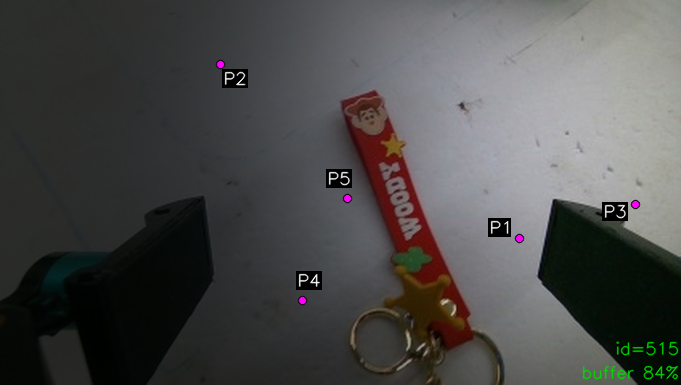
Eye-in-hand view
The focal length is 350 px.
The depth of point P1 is 15.0 cm.
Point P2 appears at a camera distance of 17.0 cm.
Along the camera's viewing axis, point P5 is 15.2 cm out.
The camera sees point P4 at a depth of 13.7 cm.
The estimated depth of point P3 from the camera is 15.9 cm.
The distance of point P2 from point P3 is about 20.6 cm.
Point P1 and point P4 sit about 9.6 cm from each other.
